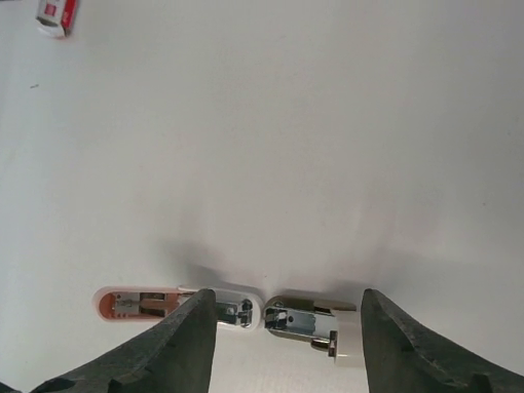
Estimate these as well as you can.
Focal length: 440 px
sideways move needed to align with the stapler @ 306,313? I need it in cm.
right by 1 centimeter

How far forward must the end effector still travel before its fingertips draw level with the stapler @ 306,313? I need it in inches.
about 2 inches

